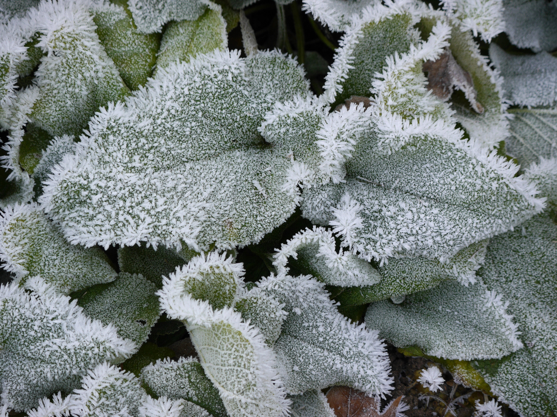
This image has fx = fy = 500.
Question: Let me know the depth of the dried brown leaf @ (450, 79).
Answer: 155mm

